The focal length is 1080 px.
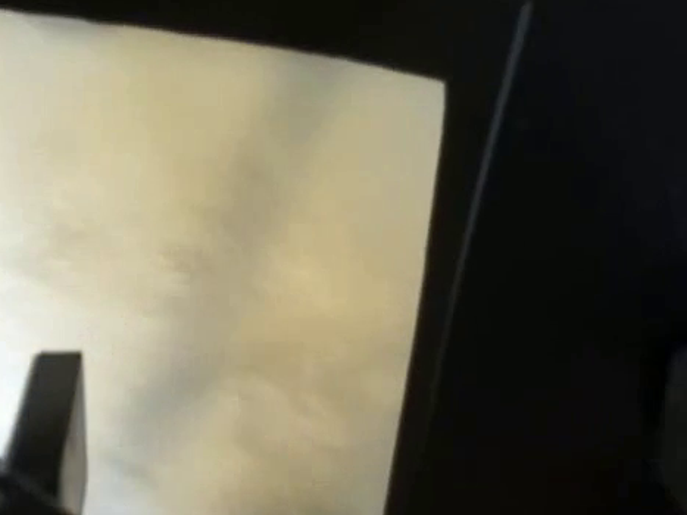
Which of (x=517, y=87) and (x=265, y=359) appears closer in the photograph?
(x=265, y=359)

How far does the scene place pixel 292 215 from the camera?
201 mm

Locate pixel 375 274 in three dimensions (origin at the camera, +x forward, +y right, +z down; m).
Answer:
(0.204, 0.005, 0.003)

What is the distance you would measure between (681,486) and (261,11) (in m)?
0.136

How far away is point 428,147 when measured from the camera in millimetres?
205

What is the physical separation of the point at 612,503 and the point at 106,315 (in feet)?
0.625

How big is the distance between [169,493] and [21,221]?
0.060 m

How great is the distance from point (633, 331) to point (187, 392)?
159 millimetres

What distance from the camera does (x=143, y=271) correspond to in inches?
7.85

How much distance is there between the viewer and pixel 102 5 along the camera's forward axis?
0.784ft

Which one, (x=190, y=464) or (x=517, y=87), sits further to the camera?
(x=517, y=87)

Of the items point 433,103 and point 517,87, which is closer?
point 433,103

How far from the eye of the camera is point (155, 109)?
194 millimetres

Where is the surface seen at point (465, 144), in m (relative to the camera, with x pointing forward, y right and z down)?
(0.256, 0.027, -0.026)

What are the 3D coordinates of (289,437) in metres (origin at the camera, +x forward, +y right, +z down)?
(0.207, -0.011, 0.034)

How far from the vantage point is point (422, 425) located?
298 millimetres

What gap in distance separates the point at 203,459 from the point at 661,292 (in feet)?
0.532

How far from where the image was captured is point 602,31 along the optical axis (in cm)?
29.7

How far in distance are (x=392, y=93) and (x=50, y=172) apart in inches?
2.54

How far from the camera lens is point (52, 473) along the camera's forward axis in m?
0.122

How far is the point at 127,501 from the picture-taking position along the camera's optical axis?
0.207 meters
